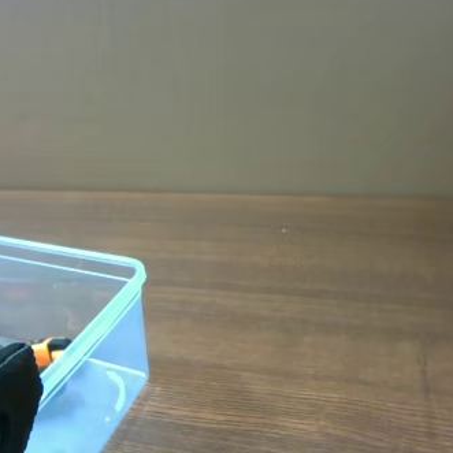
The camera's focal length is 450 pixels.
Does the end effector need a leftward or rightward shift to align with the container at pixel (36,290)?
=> left
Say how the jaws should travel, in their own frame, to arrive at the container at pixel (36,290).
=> left 190 mm, down 153 mm, forward 241 mm
